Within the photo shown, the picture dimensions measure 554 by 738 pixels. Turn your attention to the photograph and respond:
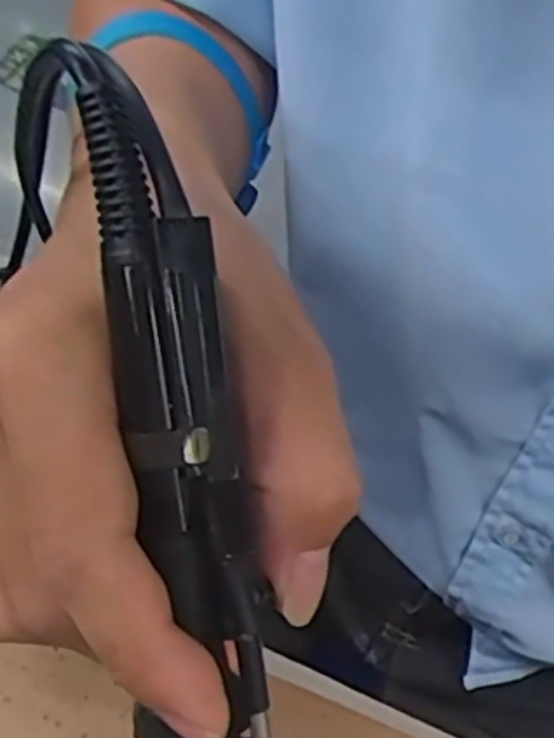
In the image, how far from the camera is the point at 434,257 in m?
0.306

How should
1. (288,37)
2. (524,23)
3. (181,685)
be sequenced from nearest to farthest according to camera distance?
1. (181,685)
2. (524,23)
3. (288,37)

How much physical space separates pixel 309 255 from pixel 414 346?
6.0 centimetres

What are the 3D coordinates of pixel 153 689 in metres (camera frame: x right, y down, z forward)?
(-0.024, 0.062, 0.166)

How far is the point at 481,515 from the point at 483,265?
0.392 feet

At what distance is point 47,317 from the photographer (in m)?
0.179

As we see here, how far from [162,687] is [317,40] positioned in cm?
21.6

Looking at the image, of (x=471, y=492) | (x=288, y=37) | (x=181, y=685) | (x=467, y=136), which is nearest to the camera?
(x=181, y=685)

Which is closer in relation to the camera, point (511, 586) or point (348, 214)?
point (348, 214)

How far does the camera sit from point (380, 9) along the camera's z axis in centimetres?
27.8

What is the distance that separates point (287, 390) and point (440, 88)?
0.408 ft

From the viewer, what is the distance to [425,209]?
0.299 metres

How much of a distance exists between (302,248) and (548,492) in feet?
0.454

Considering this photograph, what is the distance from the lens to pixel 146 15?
322mm

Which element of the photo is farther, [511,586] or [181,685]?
[511,586]

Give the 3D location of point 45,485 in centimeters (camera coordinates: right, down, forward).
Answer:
(-4.4, 2.2, 17.0)

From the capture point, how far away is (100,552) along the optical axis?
164 mm

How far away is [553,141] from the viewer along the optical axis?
0.258 m

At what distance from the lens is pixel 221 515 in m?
0.181

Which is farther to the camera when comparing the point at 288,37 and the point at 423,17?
the point at 288,37

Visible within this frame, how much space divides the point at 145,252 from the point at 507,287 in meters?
0.162

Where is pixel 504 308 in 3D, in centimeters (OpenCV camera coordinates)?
(7.7, -2.0, 30.3)

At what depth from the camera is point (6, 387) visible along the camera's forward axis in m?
0.175
